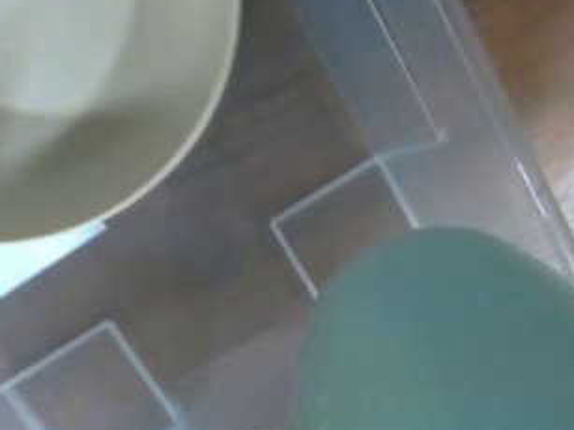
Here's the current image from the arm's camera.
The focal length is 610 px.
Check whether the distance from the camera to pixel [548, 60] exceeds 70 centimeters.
no
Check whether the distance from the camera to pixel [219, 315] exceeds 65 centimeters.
no
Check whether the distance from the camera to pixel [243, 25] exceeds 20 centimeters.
yes
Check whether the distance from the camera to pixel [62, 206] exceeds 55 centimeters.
no
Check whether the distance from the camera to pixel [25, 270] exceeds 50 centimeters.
no
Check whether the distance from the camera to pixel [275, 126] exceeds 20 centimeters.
yes
